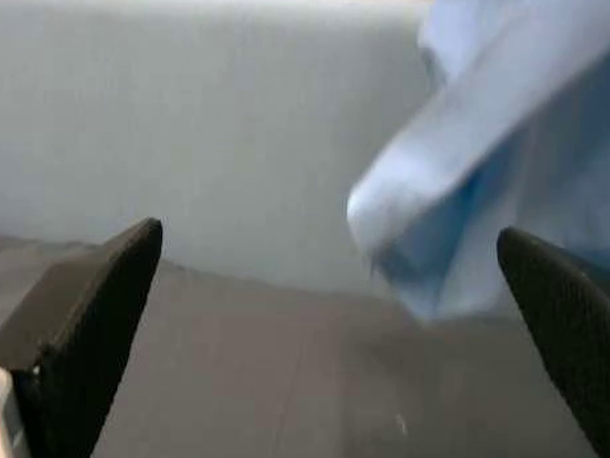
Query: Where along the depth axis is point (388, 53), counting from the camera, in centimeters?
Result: 42.3
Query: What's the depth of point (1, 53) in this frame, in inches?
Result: 20.4
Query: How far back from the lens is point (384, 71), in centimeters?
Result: 43.7
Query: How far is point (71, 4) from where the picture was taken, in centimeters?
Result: 46.2
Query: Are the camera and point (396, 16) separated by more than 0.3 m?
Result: Yes
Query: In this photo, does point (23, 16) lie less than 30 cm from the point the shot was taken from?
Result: No
